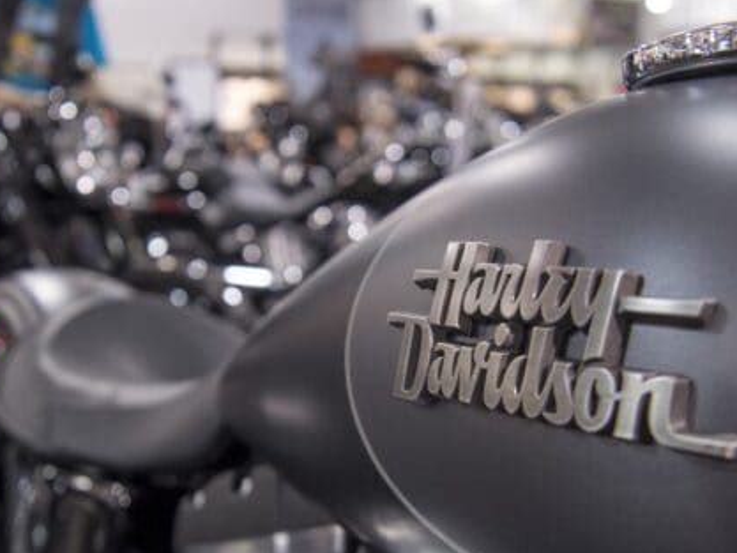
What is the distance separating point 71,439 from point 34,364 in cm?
16

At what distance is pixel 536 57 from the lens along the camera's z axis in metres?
19.8

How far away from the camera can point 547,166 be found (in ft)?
2.34

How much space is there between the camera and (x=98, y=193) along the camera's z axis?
3.57 meters

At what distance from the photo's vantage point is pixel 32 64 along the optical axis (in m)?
3.99

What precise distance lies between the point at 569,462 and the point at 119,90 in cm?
1606

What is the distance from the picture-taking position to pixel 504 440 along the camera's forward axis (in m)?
0.68

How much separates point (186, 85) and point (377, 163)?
1306 centimetres

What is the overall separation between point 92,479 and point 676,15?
14.5 metres

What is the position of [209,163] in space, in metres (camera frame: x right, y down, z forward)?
(-0.75, -0.54, 5.56)

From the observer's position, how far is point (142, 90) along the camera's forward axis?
1445 cm

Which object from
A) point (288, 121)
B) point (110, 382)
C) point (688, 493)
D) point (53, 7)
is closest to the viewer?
point (688, 493)

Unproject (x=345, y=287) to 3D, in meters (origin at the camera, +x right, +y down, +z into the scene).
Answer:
(-0.02, 0.01, 0.85)

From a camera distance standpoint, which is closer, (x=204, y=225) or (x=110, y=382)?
(x=110, y=382)

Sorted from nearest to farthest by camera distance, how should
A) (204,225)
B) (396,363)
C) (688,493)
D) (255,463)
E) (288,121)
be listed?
(688,493)
(396,363)
(255,463)
(204,225)
(288,121)

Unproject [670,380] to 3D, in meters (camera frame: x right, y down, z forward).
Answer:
(0.15, 0.05, 0.59)

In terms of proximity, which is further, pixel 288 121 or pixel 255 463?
pixel 288 121

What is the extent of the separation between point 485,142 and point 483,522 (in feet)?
16.5

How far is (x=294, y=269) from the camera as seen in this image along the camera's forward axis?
13.5 ft

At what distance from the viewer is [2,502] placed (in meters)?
1.68

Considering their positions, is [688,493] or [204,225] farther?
[204,225]

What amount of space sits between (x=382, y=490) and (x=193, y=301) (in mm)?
2768

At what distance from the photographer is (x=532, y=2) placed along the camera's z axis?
64.1 ft
